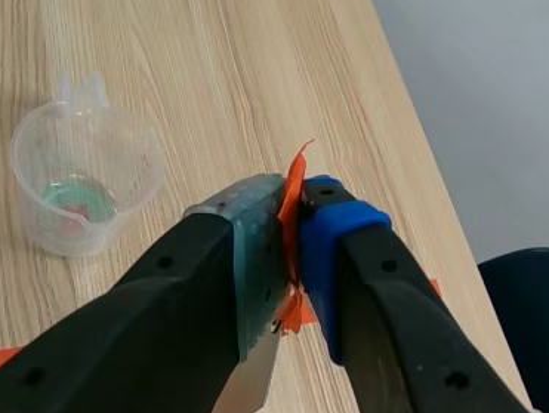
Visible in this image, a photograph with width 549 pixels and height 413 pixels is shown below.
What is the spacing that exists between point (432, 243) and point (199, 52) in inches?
12.18

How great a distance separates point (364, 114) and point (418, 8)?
0.407 metres

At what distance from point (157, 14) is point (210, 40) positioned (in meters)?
0.057

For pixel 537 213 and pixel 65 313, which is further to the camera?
pixel 537 213

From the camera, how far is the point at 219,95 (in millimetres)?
573

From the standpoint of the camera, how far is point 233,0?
0.639m

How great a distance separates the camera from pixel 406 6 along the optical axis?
3.131ft

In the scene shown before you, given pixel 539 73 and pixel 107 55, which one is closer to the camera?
pixel 107 55

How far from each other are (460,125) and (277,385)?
0.801 m

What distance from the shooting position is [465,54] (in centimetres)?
98.2

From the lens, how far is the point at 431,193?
2.072 ft

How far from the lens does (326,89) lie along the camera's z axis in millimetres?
636

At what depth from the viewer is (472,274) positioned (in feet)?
1.979

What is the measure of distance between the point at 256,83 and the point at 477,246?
38.23 inches

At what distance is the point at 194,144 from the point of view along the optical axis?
1.768 feet

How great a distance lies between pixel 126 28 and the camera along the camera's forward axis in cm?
56.5

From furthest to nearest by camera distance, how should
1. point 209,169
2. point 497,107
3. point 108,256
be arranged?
1. point 497,107
2. point 209,169
3. point 108,256

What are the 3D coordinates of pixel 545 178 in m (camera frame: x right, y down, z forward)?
(0.559, -0.058, 1.137)

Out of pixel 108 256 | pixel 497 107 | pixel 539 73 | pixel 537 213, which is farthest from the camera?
pixel 537 213

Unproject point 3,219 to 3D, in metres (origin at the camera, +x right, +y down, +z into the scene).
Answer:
(-0.194, 0.009, 0.446)

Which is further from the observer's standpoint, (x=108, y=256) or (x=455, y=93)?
(x=455, y=93)

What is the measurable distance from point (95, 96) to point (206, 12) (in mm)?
234

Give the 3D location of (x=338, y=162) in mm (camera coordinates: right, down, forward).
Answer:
(66, -46, 597)
